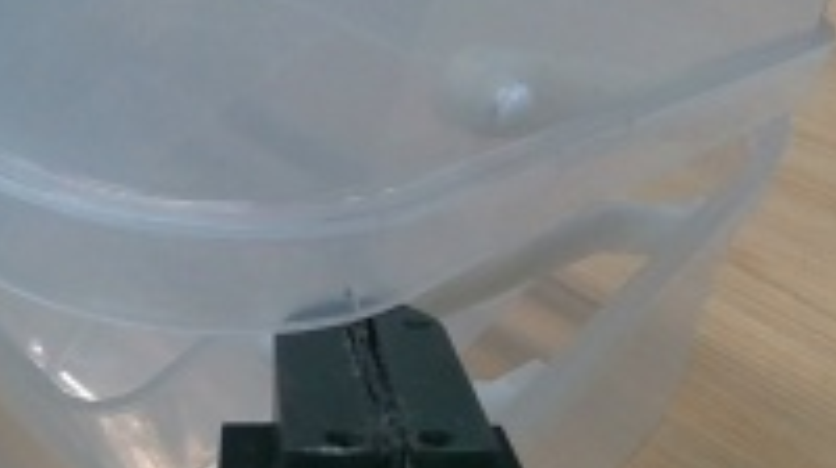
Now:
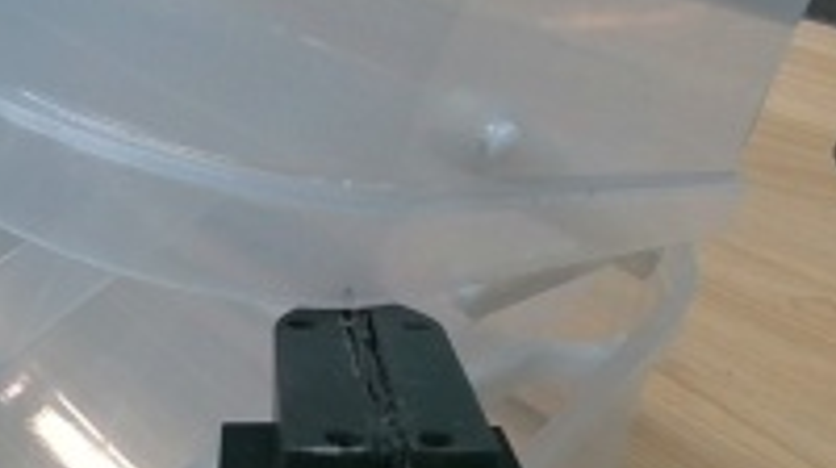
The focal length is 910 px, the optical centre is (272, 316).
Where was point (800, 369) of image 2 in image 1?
out of view
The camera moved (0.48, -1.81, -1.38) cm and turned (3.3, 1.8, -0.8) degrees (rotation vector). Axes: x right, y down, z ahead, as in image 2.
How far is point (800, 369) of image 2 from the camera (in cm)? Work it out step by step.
Same point in image 1: out of view, so can't triangulate
Depth ≈ 30.6 cm
